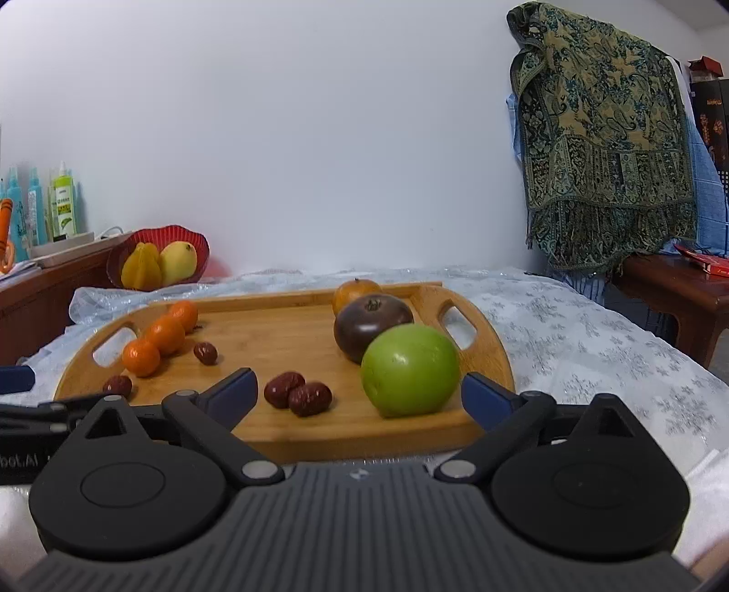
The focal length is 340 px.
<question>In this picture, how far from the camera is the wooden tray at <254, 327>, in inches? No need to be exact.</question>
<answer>14in</answer>
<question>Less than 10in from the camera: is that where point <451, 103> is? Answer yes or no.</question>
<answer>no</answer>
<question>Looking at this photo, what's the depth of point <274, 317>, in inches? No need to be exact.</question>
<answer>15in</answer>
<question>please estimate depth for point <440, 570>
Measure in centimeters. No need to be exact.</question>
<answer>3cm</answer>
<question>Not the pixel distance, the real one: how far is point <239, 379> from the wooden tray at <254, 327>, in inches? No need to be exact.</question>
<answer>10in</answer>
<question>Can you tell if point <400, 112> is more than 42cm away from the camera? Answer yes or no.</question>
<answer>yes</answer>
